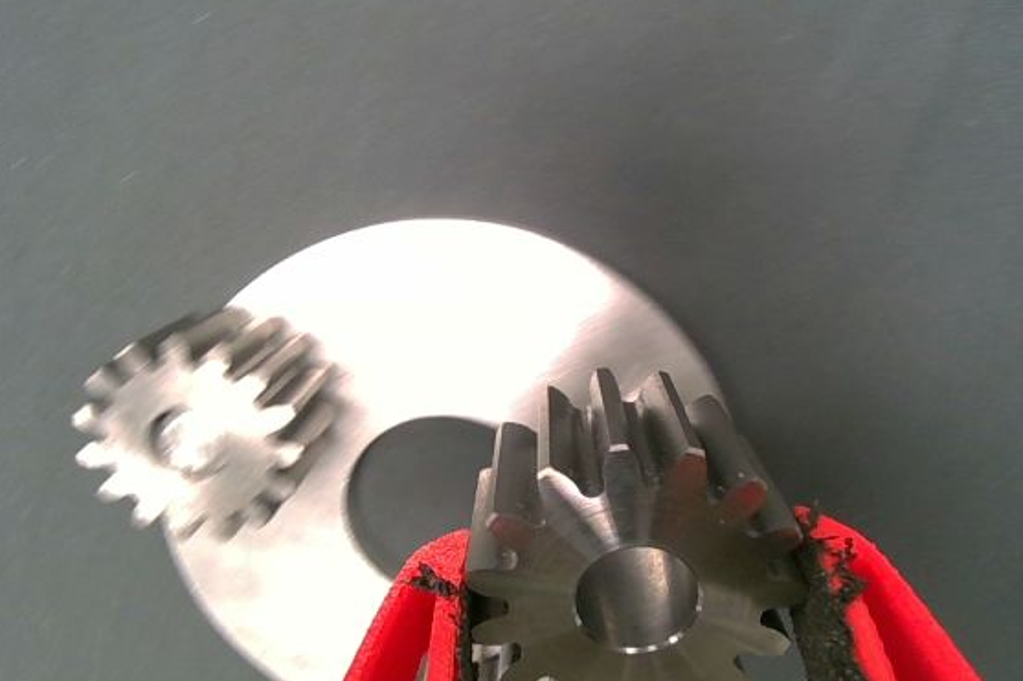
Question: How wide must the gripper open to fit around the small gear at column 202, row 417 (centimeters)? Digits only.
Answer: 4.1

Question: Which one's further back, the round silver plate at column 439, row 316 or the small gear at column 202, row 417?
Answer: round silver plate

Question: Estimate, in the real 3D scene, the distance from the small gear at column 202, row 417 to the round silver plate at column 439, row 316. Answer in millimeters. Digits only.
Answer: 50

